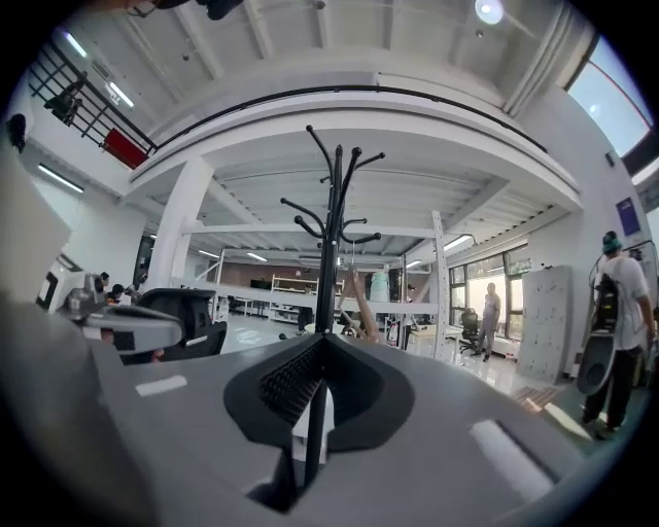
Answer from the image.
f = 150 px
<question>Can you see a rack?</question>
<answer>Yes.</answer>
